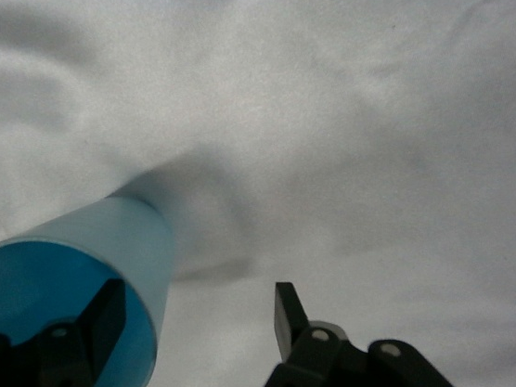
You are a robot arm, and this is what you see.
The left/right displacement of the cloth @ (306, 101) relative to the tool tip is 2.0 inches to the right.
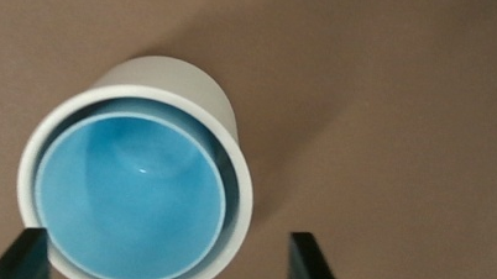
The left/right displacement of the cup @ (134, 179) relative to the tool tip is 1.0 inches to the left.
